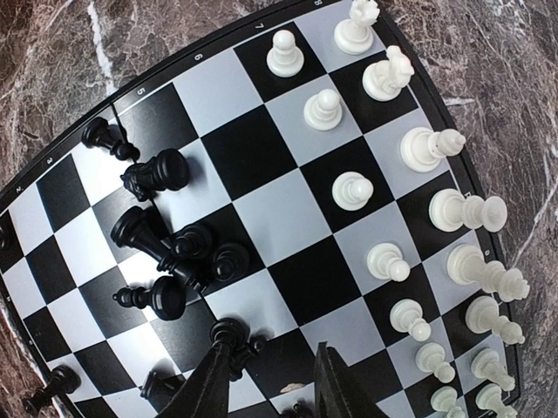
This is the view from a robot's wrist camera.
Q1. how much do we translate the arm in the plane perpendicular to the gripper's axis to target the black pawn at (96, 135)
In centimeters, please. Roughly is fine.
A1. 8 centimetres left, 7 centimetres up

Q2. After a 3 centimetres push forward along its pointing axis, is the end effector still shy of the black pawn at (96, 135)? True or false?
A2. true

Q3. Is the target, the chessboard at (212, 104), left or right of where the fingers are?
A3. left

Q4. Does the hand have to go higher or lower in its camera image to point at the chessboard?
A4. up

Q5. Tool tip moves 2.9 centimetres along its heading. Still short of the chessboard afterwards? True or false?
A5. true

